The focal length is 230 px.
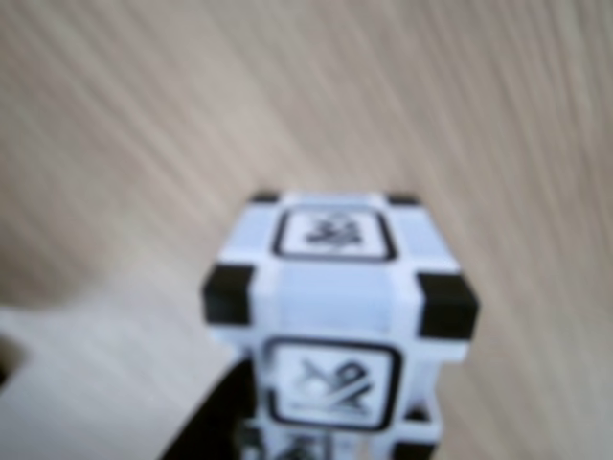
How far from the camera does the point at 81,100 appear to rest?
0.09m

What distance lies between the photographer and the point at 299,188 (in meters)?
0.10

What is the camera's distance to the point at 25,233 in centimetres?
10.6

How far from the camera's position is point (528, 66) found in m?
0.09

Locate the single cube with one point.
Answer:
(335,287)

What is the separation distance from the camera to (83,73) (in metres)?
0.08

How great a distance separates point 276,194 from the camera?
0.10 metres
